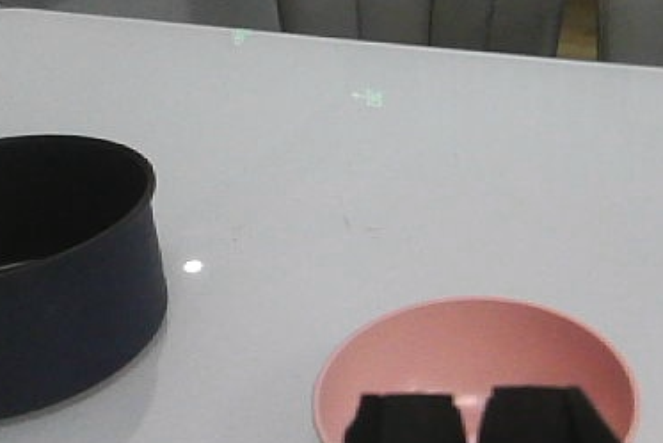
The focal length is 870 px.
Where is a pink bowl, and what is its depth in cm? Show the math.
Pixel: (459, 346)
Opposite edges: (317, 380), (626, 365)
Apparent span = sqrt((626 - 317)^2 + (380 - 365)^2) = 309 px
Actual span: about 13.7 cm
Depth = focal length * actual span / apparent span = 870 * 13.7 / 309 = 38.6 cm
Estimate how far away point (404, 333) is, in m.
0.417
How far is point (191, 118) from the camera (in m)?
0.786
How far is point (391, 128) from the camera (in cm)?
76.1
